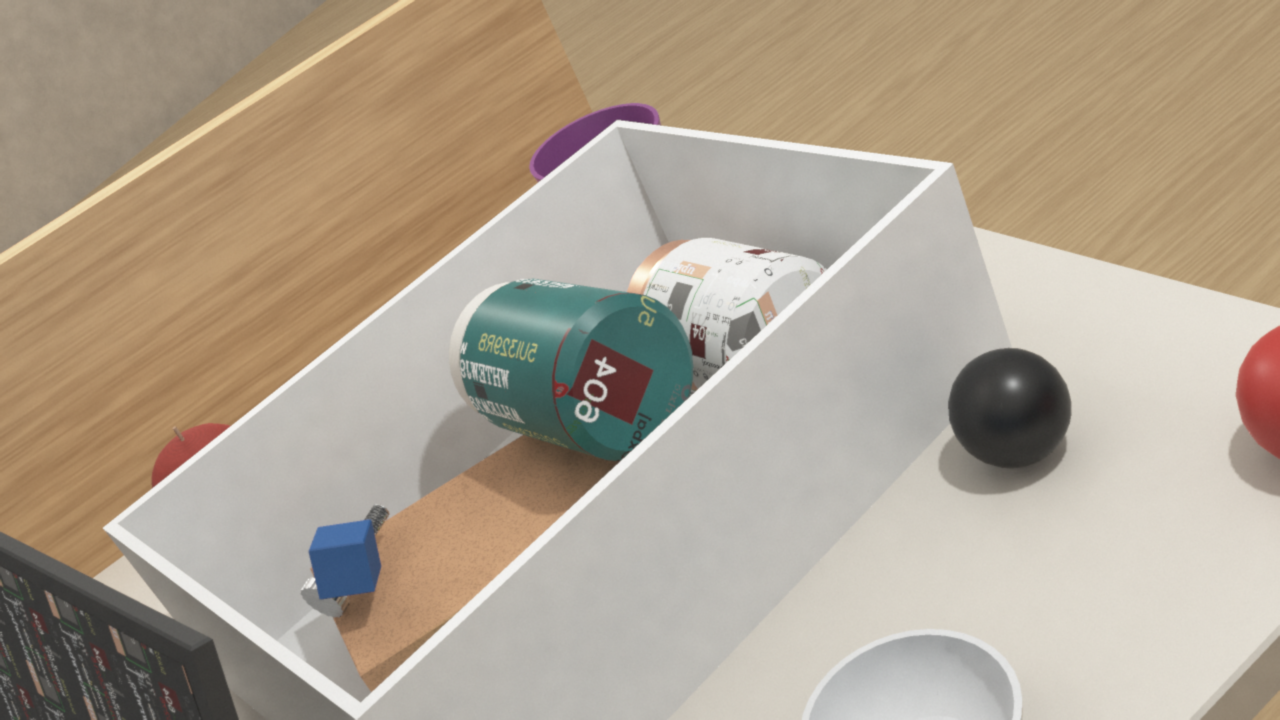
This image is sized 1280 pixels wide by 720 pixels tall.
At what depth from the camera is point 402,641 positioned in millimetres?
728

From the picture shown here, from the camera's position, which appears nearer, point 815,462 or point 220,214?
point 815,462

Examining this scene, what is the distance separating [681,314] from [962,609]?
0.224 metres

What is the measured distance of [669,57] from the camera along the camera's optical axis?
125.03 inches

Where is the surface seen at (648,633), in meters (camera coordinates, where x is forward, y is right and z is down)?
(0.670, 0.004, 0.120)

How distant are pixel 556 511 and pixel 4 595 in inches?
10.34

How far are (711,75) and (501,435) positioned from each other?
2.200m

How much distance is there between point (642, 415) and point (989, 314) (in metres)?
0.187

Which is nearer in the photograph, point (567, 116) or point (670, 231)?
point (670, 231)

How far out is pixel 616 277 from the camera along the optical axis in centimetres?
94.9

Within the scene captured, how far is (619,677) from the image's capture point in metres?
0.664

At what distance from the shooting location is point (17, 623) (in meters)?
0.609

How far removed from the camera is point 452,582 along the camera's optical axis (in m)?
0.750

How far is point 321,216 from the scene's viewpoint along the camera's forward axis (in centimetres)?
115.6

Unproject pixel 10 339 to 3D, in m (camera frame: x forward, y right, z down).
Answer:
(1.053, -0.432, -0.014)

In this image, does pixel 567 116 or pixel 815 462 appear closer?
pixel 815 462

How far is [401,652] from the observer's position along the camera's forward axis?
72.5cm
